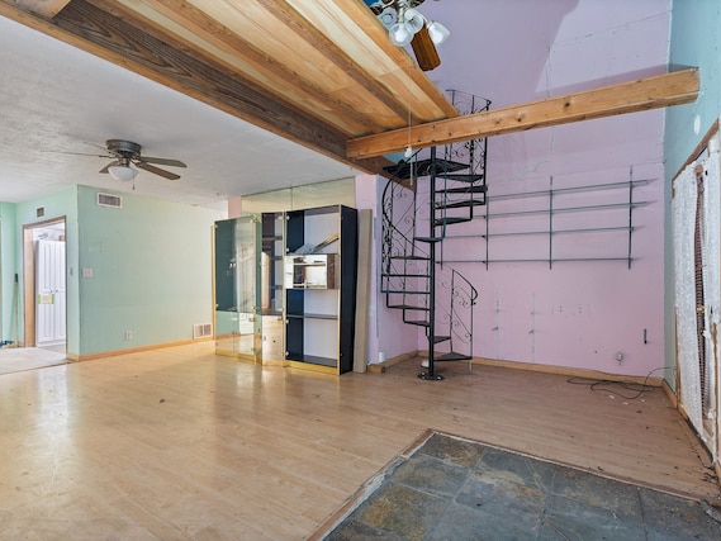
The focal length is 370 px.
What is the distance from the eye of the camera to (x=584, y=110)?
3.11 metres

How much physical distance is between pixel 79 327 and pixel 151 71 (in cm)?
452

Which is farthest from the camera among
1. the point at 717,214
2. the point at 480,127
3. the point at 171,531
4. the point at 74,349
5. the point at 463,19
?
the point at 74,349

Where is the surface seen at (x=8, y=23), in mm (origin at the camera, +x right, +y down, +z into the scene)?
(-1811, -1270, 1835)

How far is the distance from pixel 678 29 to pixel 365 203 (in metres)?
3.42

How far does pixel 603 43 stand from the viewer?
4.04 meters

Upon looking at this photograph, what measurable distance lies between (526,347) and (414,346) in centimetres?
155

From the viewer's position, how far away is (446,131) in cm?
362

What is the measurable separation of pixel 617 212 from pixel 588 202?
32 centimetres

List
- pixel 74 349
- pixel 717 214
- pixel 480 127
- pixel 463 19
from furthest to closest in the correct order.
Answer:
1. pixel 74 349
2. pixel 463 19
3. pixel 480 127
4. pixel 717 214

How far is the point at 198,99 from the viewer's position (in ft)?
8.73

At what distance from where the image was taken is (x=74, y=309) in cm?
526

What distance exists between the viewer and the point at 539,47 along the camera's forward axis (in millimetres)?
4257

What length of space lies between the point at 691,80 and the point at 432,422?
126 inches

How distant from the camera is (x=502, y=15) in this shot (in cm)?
422

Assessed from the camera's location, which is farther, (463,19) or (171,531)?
(463,19)

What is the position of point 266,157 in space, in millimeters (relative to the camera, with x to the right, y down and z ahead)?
(-1057, -1265, 4150)

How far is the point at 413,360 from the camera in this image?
5.54 metres

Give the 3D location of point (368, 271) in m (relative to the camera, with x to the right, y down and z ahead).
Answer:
(0.09, 0.01, 4.94)

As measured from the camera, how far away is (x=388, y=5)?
224cm

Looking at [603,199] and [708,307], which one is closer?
[708,307]

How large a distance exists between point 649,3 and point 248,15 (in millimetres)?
4006

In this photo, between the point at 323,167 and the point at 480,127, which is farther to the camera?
the point at 323,167
